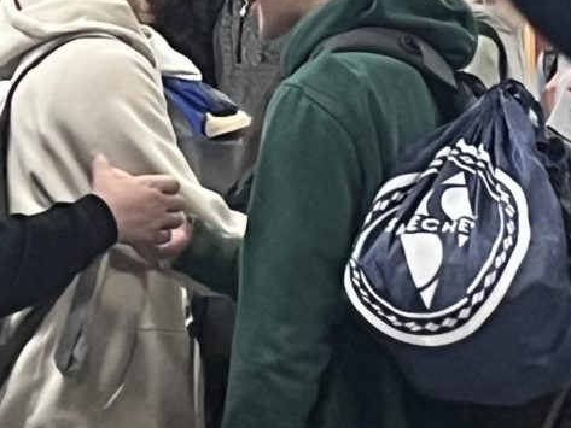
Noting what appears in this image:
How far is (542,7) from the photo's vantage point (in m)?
3.29

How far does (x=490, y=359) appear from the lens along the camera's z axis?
312cm

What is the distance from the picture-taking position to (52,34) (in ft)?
11.6

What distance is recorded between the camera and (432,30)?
339 centimetres

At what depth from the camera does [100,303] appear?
11.7ft

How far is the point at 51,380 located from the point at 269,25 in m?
0.64

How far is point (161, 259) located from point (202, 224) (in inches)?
3.3

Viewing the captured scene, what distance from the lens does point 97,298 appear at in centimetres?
357

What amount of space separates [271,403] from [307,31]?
558mm

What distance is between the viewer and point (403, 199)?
3.20 meters

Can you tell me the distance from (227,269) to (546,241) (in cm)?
58

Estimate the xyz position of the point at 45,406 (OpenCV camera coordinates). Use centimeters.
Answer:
(-36, 29, 351)

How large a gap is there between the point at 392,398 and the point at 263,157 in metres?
0.38

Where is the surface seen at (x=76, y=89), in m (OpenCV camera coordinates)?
(-0.31, -0.19, 3.51)

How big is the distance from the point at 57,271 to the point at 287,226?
38 cm

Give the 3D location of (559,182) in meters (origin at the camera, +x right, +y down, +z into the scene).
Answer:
(0.39, -0.04, 3.32)

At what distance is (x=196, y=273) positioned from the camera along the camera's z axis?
11.7ft

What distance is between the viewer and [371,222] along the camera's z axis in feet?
10.5
